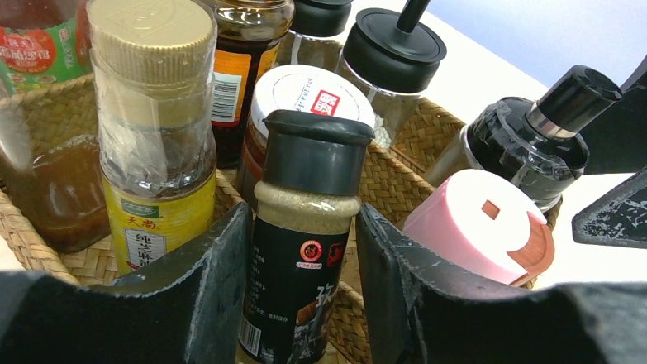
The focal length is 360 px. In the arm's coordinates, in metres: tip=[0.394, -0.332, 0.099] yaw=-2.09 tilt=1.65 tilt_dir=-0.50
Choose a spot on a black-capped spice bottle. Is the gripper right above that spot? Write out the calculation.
Black-capped spice bottle: at (306, 182)
Going straight down, the gripper lands at: (302, 211)
Offset right in the picture ~ -0.007 m
Offset up in the picture ~ -0.014 m, ignoring height (the point only appears above the landing spot because of the viewpoint)
Picture right, in the arm's axes = (cos(yaw), sin(yaw)) = (cos(-2.09), sin(-2.09)) = (-0.496, -0.868)
Picture up, in the arm's axes = (-sin(yaw), cos(yaw)) = (0.868, -0.496)
Move = offset right * picture right + offset up * picture up = -0.007 * (-0.496, -0.868) + (-0.014) * (0.868, -0.496) = (-0.009, 0.013) m
Target = tip + move = (0.394, -0.332) + (-0.009, 0.013) = (0.385, -0.319) m
Distance to move = sqrt((-0.009)**2 + 0.013**2) = 0.016 m
Lined up (within 0.02 m)? 0.016 < 0.02, so yes
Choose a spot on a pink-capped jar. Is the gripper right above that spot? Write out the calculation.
Pink-capped jar: at (480, 227)
Going straight down, the gripper lands at: (302, 211)
Offset right in the picture ~ 0.060 m
Offset up in the picture ~ -0.016 m
Picture right, in the arm's axes = (cos(yaw), sin(yaw)) = (cos(-2.09), sin(-2.09)) = (-0.496, -0.868)
Picture up, in the arm's axes = (-sin(yaw), cos(yaw)) = (0.868, -0.496)
Move = offset right * picture right + offset up * picture up = 0.060 * (-0.496, -0.868) + (-0.016) * (0.868, -0.496) = (-0.044, -0.044) m
Target = tip + move = (0.394, -0.332) + (-0.044, -0.044) = (0.350, -0.376) m
Distance to move = sqrt((-0.044)**2 + (-0.044)**2) = 0.062 m
Lined up (within 0.02 m)? 0.062 >= 0.02, so no
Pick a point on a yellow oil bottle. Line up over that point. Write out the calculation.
Yellow oil bottle: at (153, 115)
Going straight down, the gripper lands at: (302, 211)
Offset right in the picture ~ -0.051 m
Offset up in the picture ~ -0.021 m, ignoring height (the point only appears above the landing spot because of the viewpoint)
Picture right, in the arm's axes = (cos(yaw), sin(yaw)) = (cos(-2.09), sin(-2.09)) = (-0.496, -0.868)
Picture up, in the arm's axes = (-sin(yaw), cos(yaw)) = (0.868, -0.496)
Move = offset right * picture right + offset up * picture up = -0.051 * (-0.496, -0.868) + (-0.021) * (0.868, -0.496) = (0.007, 0.055) m
Target = tip + move = (0.394, -0.332) + (0.007, 0.055) = (0.401, -0.277) m
Distance to move = sqrt(0.007**2 + 0.055**2) = 0.055 m
Already lined up (within 0.02 m)? 0.055 >= 0.02, so no
